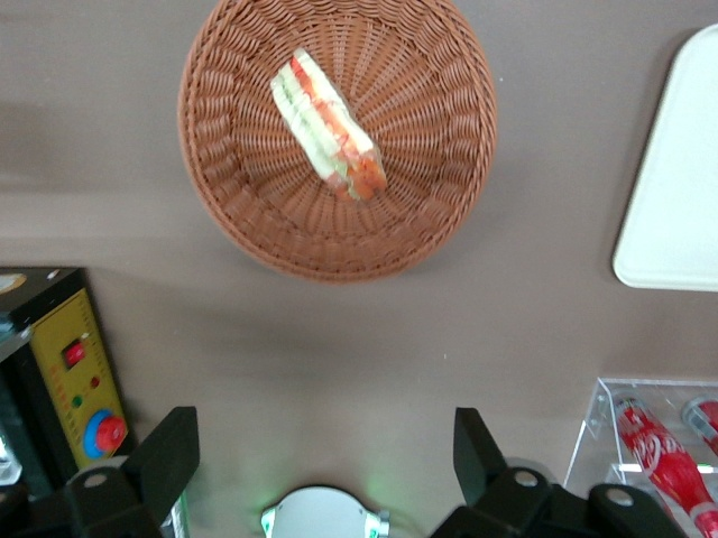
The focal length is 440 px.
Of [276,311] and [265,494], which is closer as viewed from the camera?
[276,311]

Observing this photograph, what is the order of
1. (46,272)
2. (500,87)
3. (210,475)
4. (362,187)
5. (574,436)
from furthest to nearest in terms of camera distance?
(210,475) > (574,436) > (46,272) > (500,87) > (362,187)

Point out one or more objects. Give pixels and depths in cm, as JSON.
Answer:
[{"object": "basket", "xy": [223, 169], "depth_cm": 44.1}, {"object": "tray", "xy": [672, 192], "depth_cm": 45.9}, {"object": "sandwich", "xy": [329, 124], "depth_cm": 35.0}]

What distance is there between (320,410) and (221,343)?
0.165m

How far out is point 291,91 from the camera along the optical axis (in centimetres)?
38.7

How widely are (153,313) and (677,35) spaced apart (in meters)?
0.636

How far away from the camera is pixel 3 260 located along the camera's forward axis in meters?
0.523

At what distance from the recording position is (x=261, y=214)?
0.467m

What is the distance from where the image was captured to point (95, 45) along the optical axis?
423 mm

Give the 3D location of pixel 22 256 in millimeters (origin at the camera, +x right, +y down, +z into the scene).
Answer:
(-408, -23, 520)

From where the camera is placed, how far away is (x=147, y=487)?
0.374ft

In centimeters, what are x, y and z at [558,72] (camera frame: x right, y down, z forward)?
(19.0, -19.6, 41.9)

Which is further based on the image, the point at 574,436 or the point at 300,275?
the point at 574,436

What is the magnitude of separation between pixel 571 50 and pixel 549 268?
227 millimetres

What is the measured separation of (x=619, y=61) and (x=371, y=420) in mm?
510

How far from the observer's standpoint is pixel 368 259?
463 mm

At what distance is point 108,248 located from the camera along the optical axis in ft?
1.683

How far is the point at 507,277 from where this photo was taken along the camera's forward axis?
20.12 inches
